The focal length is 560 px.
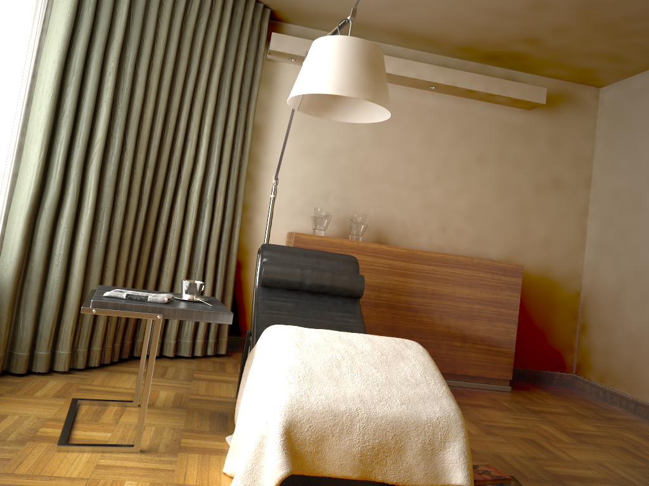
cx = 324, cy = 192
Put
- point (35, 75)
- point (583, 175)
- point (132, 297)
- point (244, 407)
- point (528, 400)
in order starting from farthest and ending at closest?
point (583, 175)
point (528, 400)
point (35, 75)
point (132, 297)
point (244, 407)

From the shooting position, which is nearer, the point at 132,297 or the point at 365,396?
the point at 365,396

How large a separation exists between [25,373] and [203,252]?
1209mm

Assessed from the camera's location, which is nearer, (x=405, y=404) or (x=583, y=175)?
(x=405, y=404)

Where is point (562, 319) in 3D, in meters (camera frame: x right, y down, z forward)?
(1.92, 1.03, 4.51)

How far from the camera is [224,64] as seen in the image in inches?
148

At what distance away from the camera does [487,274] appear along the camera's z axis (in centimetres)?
396

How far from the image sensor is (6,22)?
234cm

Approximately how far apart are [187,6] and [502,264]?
274 cm

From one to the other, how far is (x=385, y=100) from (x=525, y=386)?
2.95 m

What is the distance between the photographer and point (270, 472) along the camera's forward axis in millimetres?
1521

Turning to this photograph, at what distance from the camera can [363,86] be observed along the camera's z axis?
2211mm

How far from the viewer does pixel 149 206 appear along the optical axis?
11.0 ft

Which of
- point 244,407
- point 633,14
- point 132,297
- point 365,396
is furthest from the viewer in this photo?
point 633,14

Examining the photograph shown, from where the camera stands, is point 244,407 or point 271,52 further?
point 271,52

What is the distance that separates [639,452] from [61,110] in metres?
3.44

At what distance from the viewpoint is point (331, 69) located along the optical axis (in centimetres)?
222

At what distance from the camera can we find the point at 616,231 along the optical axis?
4.28 m

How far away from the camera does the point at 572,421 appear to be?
10.9 feet

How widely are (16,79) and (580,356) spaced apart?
434 cm

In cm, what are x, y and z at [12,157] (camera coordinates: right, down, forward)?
(-145, -16, 260)

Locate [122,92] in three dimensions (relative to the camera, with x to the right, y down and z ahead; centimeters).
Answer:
(-111, -55, 307)

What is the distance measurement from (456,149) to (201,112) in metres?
2.03
